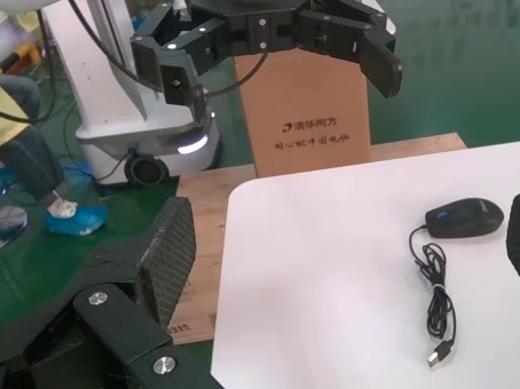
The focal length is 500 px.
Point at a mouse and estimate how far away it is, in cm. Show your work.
Pixel: (464, 217)
Edges: (461, 200), (465, 237)
Size in pixels = √((465 − 461)² + (237 − 200)²) = 37 px
Physical size ≈ 5.2 cm
Distance from the camera = focal length × physical size / size in pixels = 500 × 5.2 / 37 = 70.3 cm
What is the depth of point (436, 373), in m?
0.519
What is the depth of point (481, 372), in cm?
51.7
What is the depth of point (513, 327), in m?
0.562
